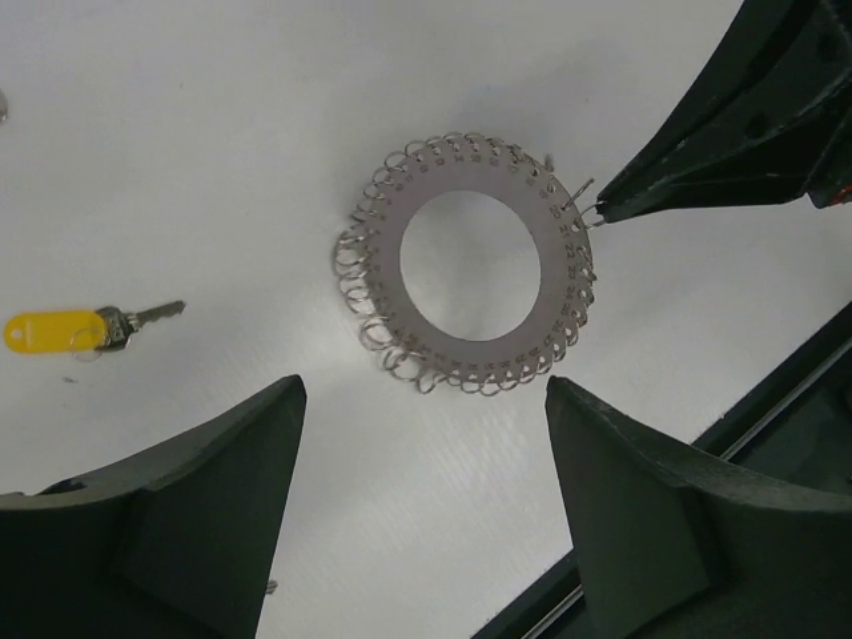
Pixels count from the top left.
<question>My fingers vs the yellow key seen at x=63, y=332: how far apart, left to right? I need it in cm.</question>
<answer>Should be 19.6 cm left.</answer>
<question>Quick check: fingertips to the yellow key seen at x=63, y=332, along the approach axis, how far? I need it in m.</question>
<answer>It's 0.093 m.</answer>
